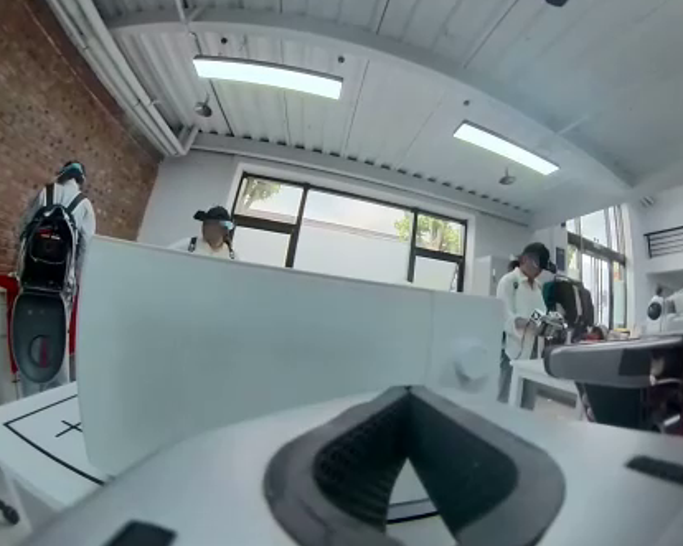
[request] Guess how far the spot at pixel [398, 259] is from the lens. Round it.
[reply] 3.5 m
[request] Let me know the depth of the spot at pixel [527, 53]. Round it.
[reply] 1.1 m
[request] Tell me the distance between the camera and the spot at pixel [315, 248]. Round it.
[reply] 3.4 m
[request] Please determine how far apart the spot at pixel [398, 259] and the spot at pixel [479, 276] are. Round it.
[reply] 1.2 m
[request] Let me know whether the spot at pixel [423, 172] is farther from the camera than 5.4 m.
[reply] nope
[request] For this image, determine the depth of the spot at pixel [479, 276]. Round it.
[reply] 3.2 m
